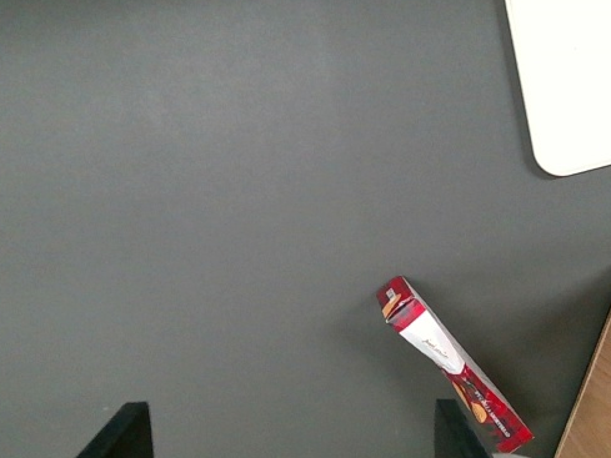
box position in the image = 452,362
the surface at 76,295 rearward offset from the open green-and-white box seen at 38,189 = not in this picture
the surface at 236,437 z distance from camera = 643 mm
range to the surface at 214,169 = 587 mm
